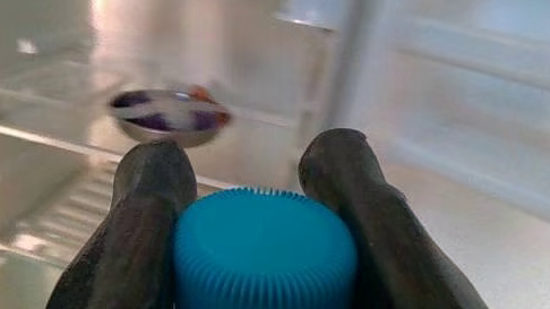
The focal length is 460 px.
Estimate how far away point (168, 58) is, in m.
0.699
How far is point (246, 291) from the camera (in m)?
0.062
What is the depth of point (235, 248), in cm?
6.7
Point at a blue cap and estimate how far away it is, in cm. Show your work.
Position in the image: (266, 257)
Opposite edges: (175, 283), (352, 283)
Apparent size = 352 − 175 = 177 px
Actual size ≈ 2.6 cm
Distance = focal length × actual size / apparent size = 460 × 2.6 / 177 = 6.8 cm
